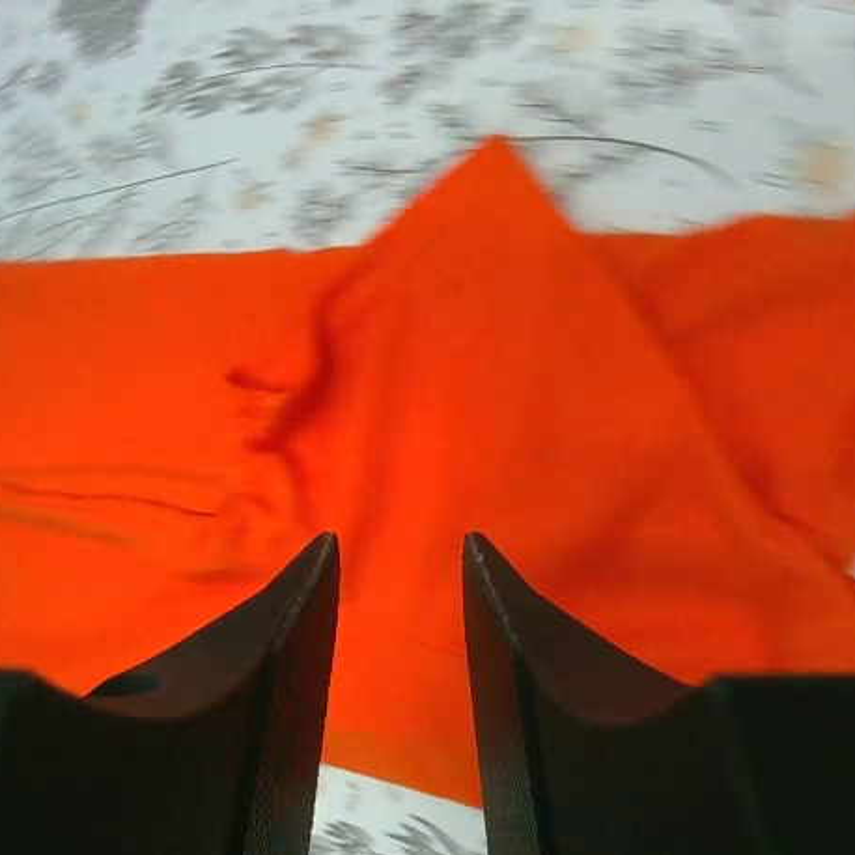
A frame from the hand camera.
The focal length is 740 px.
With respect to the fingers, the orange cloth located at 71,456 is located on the left.
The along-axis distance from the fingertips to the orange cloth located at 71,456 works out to 12.7 cm.
